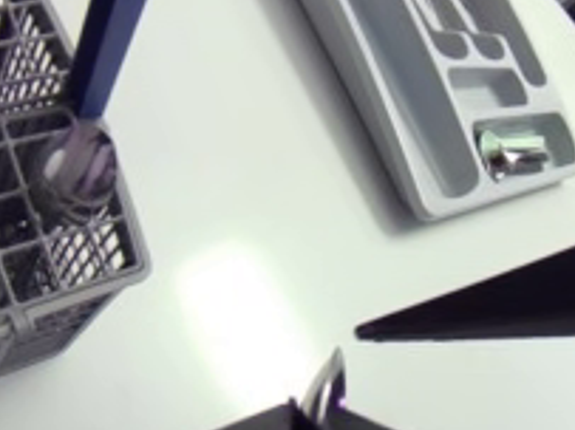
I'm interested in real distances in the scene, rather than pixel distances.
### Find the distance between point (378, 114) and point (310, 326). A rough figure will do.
Approx. 168 mm

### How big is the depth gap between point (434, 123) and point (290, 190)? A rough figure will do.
Approx. 90 mm

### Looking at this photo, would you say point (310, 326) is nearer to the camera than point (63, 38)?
No

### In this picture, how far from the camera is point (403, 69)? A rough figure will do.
Approx. 538 mm

